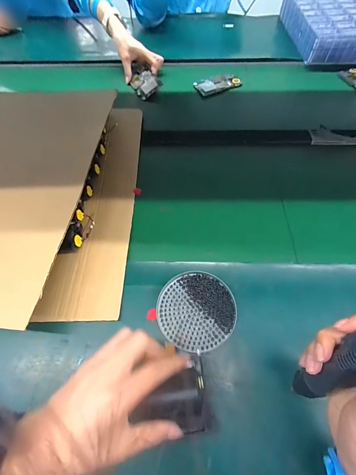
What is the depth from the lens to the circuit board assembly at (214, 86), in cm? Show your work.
Edge pixels: (196, 91), (238, 78)
Real size across the line of sight ≈ 12.1 cm
Size in the image = √((238 − 196)² + (91 − 78)²) = 44 px
Focal length ≈ 250 px
Depth = focal length × real size / size in the image = 250 × 12.1 / 44 = 68.8 cm
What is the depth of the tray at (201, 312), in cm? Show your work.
Edge pixels: (197, 271), (197, 354)
Real size across the line of sight ≈ 12.4 cm
Size in the image = 354 − 271 = 83 px
Depth = focal length × real size / size in the image = 250 × 12.4 / 83 = 37.3 cm
